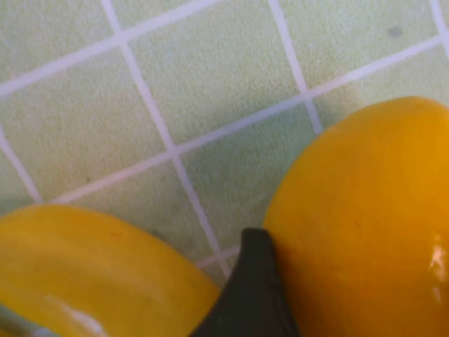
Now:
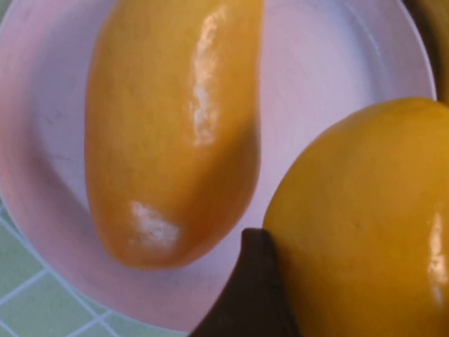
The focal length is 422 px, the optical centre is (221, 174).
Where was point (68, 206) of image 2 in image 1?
out of view
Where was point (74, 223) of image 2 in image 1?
out of view
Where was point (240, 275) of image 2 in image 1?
on the gripper
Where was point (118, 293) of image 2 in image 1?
out of view
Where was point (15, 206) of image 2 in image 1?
out of view
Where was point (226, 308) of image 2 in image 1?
on the gripper
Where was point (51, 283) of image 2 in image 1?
out of view
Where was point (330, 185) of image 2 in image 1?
moved
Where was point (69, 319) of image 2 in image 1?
out of view
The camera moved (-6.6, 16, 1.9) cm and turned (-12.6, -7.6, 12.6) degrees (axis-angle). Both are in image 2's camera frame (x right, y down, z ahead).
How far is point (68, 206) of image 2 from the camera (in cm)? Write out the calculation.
Match in image 1: out of view, so can't triangulate
Depth by eye ~ 21.2 cm
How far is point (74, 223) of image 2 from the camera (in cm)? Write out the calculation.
Match in image 1: out of view, so can't triangulate
Depth by eye ~ 21.5 cm
